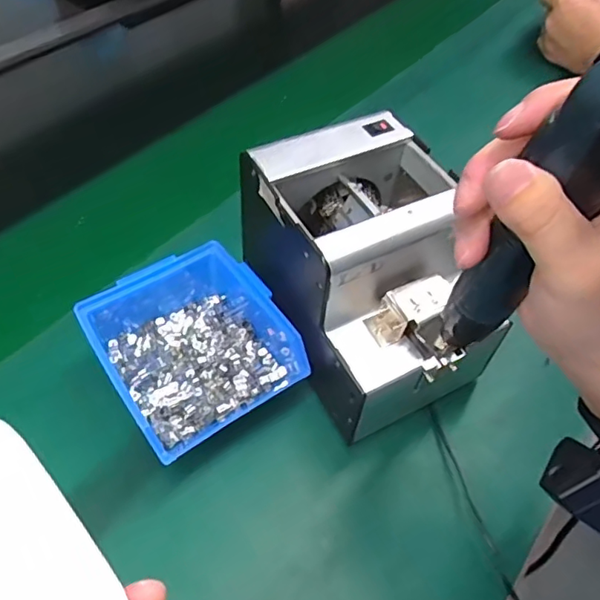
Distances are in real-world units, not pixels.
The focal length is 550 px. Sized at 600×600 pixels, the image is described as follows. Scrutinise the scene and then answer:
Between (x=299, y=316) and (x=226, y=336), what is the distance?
8.1 centimetres

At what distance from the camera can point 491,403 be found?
44.4 cm

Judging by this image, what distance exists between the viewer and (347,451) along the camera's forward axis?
41.0cm

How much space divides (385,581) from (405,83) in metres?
0.580

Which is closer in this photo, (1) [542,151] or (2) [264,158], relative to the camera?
(1) [542,151]

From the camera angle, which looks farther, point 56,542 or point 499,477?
point 499,477

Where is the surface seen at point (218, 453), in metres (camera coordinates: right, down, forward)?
(-0.060, 0.112, 0.404)

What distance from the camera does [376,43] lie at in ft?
2.259

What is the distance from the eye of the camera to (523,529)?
0.386m

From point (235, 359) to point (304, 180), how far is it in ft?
0.483

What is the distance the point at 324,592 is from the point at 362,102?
575 mm

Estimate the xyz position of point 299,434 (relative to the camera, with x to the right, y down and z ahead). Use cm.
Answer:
(0.0, 10.2, 41.9)

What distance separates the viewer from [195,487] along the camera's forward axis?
38.5 cm

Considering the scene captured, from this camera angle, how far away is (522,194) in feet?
0.658

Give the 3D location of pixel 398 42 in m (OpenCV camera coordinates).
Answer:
(0.125, -0.327, 0.692)

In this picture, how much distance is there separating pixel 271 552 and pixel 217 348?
0.153 metres

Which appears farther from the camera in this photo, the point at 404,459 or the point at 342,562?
the point at 404,459

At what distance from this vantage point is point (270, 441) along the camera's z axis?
415 mm

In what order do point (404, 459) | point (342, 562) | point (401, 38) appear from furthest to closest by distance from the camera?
point (401, 38) > point (404, 459) > point (342, 562)

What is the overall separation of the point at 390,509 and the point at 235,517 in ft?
0.351

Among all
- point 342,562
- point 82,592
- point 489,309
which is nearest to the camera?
point 82,592

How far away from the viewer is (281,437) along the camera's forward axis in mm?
418

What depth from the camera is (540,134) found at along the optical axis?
20.9 centimetres
